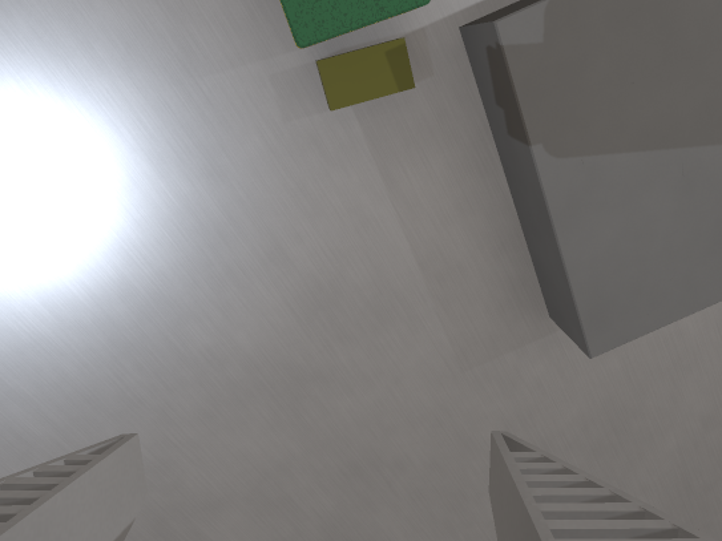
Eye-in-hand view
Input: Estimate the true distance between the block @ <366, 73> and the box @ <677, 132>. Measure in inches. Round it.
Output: approx. 6in
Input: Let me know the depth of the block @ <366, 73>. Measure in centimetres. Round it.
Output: approx. 25cm
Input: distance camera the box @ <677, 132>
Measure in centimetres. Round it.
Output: approx. 24cm
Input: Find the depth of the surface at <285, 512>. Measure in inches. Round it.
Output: approx. 14in
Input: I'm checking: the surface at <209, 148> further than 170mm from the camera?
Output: yep
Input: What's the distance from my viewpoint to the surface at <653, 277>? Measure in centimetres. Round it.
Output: approx. 27cm
